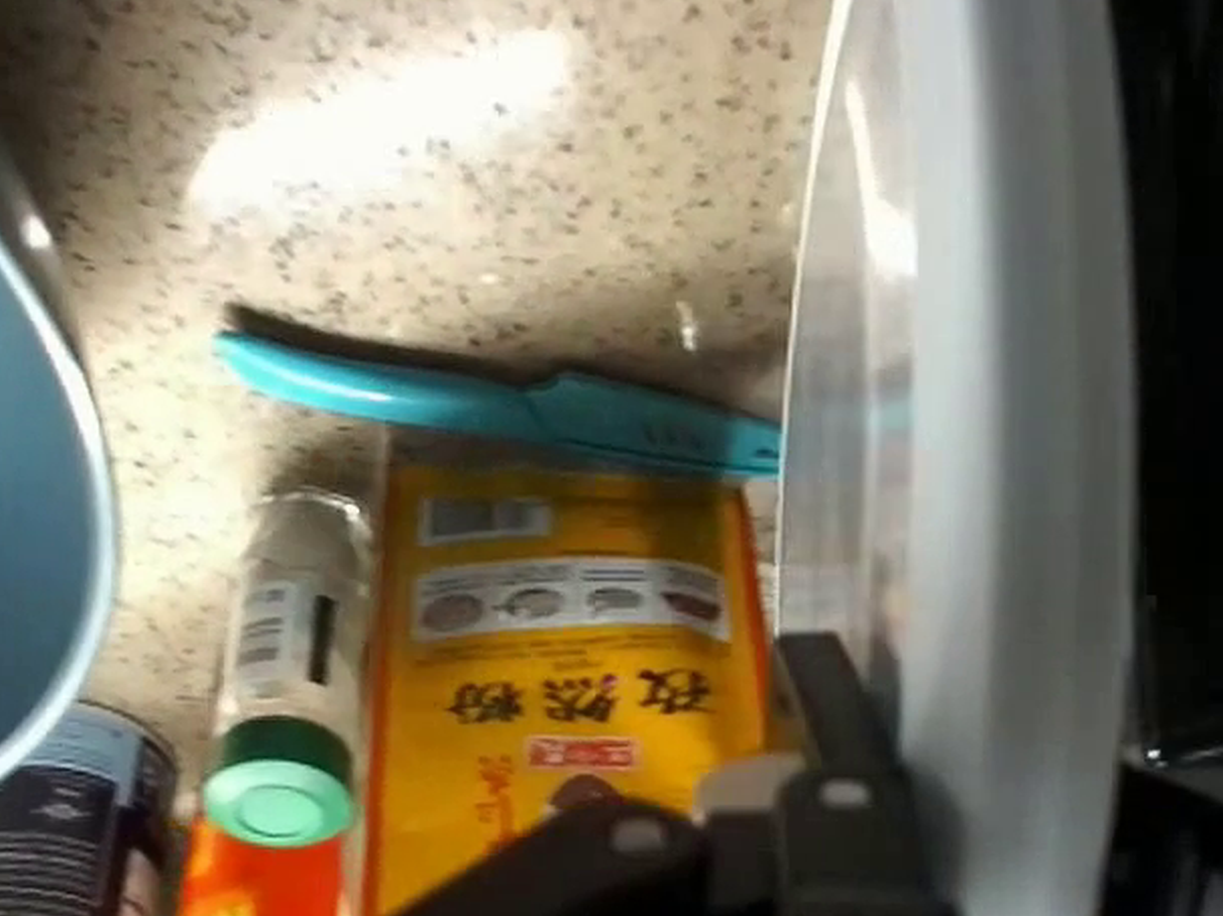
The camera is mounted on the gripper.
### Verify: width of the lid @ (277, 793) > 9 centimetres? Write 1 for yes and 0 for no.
0

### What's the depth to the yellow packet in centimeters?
43.4 centimetres.

